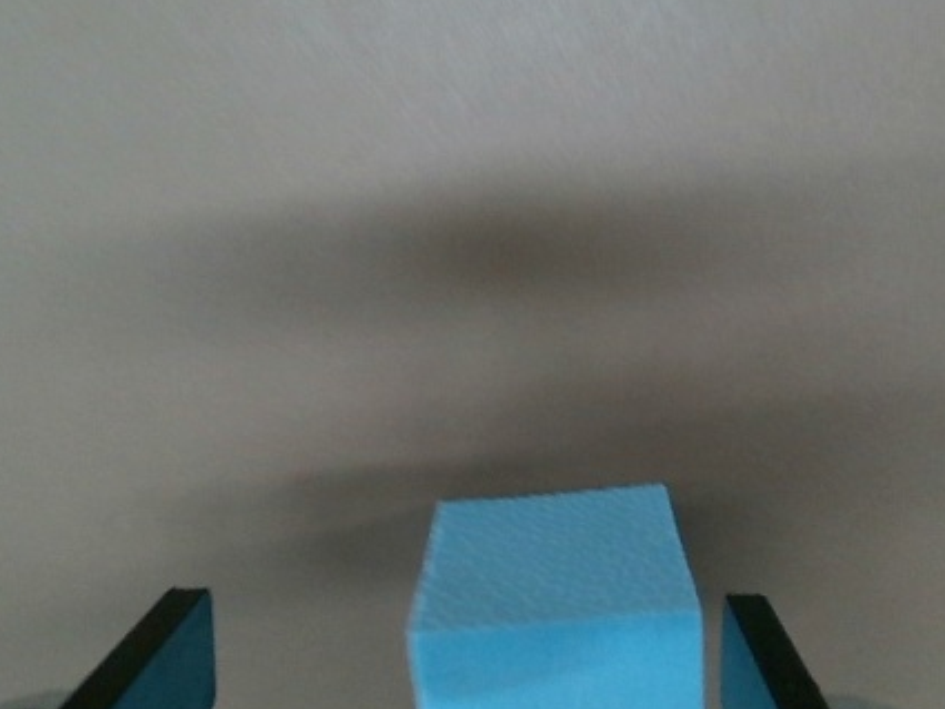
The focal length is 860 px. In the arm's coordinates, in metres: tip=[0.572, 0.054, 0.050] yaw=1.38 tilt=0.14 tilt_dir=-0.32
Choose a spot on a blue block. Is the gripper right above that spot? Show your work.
Blue block: pixel (554, 621)
Going straight down, the gripper lands at: (489, 472)
Offset right in the image ≈ 0.016 m
Offset up in the image ≈ -0.004 m
Image right, in the arm's axes = (cos(yaw), sin(yaw)) = (cos(1.38), sin(1.38)) = (0.190, 0.982)
Image up, in the arm's axes = (-sin(yaw), cos(yaw)) = (-0.982, 0.190)
Move = offset right × image right + offset up × image up = 0.016 × (0.190, 0.982) + (-0.004) × (-0.982, 0.190) = (0.007, 0.015) m
Target = tip + move = (0.572, 0.054) + (0.007, 0.015) = (0.579, 0.069) m
Length of the move = √(0.007² + 0.015²) = 0.017 m
Lined up (within 0.02 m)? 0.017 < 0.02, so yes
